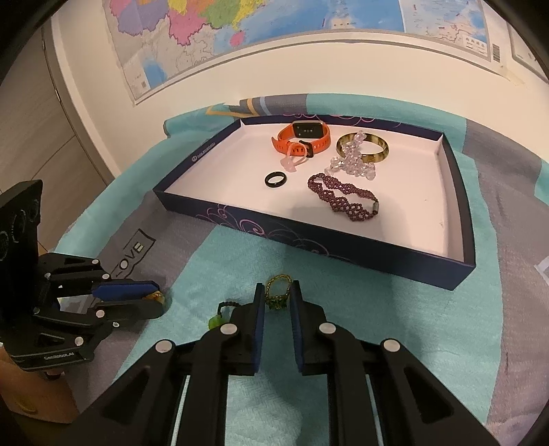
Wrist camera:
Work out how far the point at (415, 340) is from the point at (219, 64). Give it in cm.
50 cm
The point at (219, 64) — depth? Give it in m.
0.30 m
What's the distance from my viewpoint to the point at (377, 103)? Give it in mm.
232 mm
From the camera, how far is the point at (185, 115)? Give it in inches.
17 in
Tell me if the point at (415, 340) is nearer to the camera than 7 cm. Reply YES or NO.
NO
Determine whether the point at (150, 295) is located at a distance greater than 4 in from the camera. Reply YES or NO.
YES
